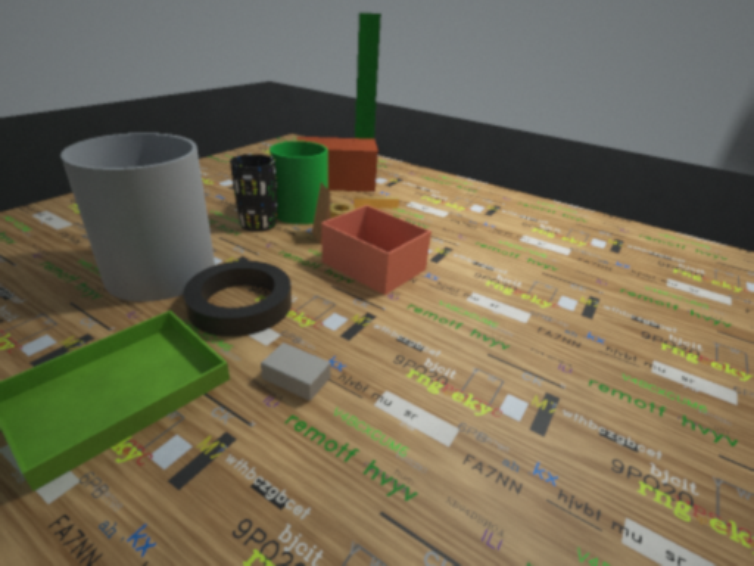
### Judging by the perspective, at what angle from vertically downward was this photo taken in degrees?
57

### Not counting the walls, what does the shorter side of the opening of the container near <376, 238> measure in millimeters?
80

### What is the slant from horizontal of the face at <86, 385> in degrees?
0

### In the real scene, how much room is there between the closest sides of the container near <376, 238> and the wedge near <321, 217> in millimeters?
29

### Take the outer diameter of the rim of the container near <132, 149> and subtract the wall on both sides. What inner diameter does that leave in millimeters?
115

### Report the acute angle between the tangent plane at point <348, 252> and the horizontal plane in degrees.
90

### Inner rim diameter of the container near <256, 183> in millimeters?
55

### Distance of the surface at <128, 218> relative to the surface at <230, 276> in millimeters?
119

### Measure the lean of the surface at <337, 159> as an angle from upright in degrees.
0

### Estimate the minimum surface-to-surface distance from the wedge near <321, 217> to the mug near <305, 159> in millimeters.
26

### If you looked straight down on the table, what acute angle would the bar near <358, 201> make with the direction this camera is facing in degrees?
80

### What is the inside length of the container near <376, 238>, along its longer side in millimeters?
103

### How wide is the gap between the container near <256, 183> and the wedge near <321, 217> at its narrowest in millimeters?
56

